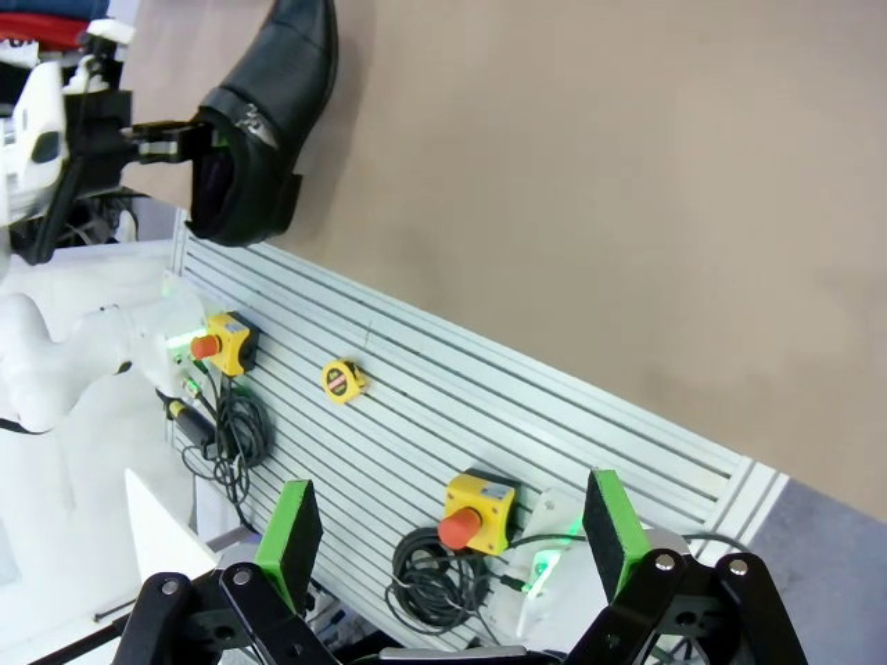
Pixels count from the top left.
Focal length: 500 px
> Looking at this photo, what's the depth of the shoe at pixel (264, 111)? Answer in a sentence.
Along the camera's viewing axis, the shoe at pixel (264, 111) is 38.2 cm out.
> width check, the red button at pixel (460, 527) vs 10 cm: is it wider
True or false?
false
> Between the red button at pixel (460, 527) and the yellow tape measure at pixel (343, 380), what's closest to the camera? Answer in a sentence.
When the red button at pixel (460, 527) and the yellow tape measure at pixel (343, 380) are compared by distance to the camera, the closer is the red button.
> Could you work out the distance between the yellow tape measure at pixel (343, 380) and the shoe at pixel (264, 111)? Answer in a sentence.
Going straight from the yellow tape measure at pixel (343, 380) to the shoe at pixel (264, 111) covers 38.8 cm.
